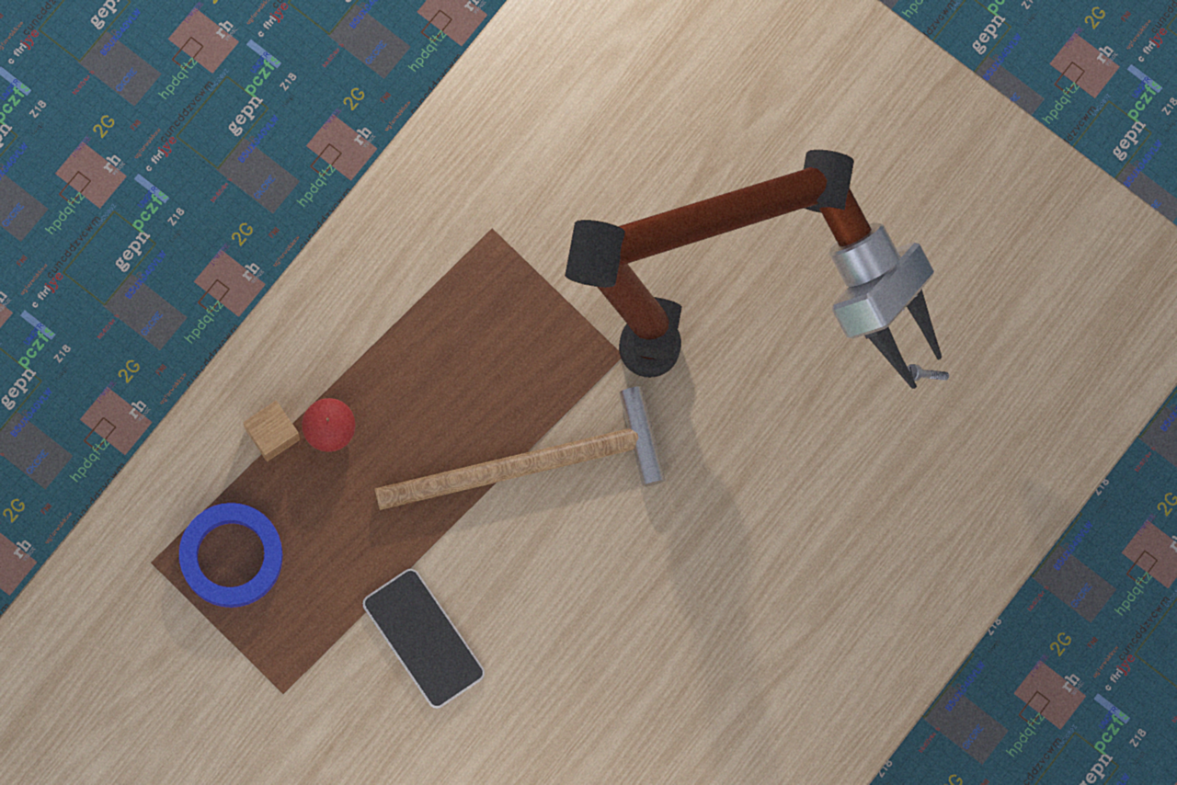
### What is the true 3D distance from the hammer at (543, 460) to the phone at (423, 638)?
0.24 m

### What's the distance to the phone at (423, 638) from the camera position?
4.58 m

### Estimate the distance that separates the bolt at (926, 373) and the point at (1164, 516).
0.90 m

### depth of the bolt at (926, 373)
4.51 m

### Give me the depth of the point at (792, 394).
4.65 m

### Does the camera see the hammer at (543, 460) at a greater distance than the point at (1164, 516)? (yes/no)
No

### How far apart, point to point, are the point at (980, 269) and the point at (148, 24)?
1.29 m

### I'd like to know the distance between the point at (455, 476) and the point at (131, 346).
0.86 m

